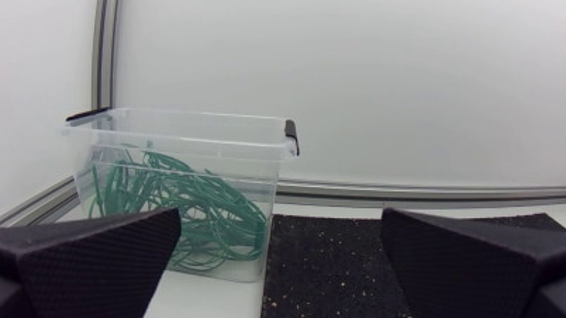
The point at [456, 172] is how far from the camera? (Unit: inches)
Estimated at 25.6 in.
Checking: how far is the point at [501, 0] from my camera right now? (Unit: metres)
Estimated at 0.538 m.
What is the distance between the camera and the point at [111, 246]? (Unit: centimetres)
About 6.6 cm from the camera.
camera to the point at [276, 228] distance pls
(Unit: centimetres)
Close to 48.0 cm.
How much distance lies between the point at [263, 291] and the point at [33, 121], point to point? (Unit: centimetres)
Looks like 43.1 cm.
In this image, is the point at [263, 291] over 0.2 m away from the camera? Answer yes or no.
Yes.
